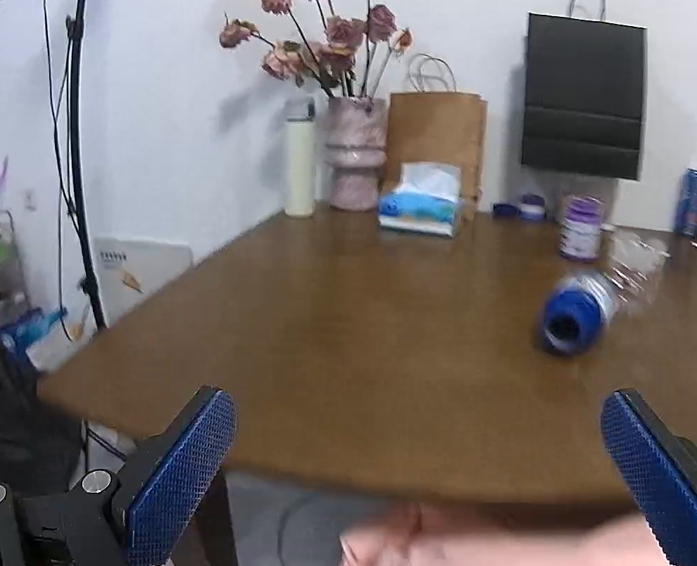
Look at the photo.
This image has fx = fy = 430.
Work out how far pixel [388, 388] is from the camera's viewpoint. Measure in millimetres.
Maybe 342 mm.
how far pixel [274, 515] from pixel [188, 132]
Measure in millimetres.
Somewhere around 1028 mm.
From the viewpoint of this shot, is pixel [664, 407] under 410 mm away?
Yes
Looking at this photo, is pixel [274, 515] farther from the camera than pixel [350, 268]?
Yes
Of pixel [188, 132] and pixel [569, 374], which sits deeper in the scene?
Pixel [188, 132].
How far away from the viewer does pixel [450, 78] sit? Measure in millimetres.
Maybe 860 mm.
